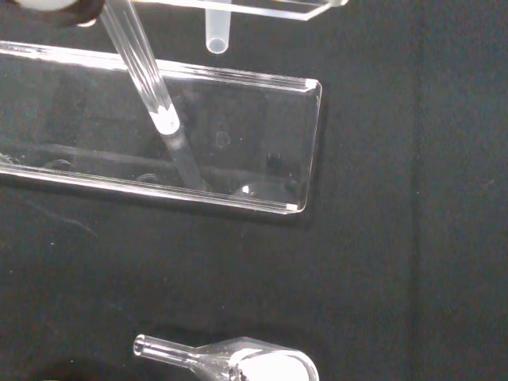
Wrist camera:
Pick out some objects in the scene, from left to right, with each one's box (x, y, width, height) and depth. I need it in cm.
clear acrylic rack: [0, 41, 321, 173], 33.4 cm
translucent plastic tube: [206, 0, 25, 54], 20.4 cm

